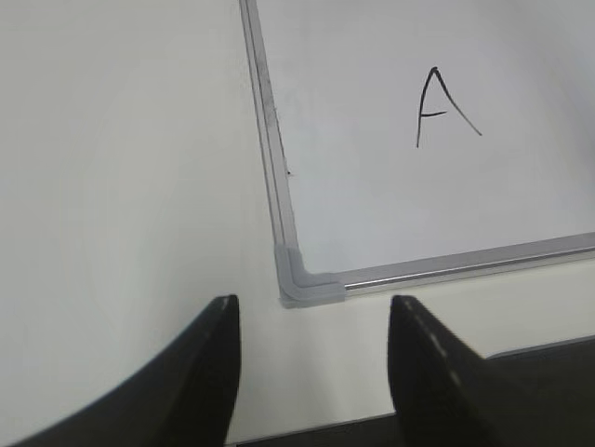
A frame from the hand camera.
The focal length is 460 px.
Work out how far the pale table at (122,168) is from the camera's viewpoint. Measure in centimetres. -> 42cm
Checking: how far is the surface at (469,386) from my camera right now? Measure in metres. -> 0.08m
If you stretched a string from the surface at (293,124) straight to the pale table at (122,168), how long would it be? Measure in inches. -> 6in
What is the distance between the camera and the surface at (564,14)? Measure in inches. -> 19in
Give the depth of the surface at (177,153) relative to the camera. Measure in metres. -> 0.42m
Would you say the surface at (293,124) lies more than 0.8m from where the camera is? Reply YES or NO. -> NO
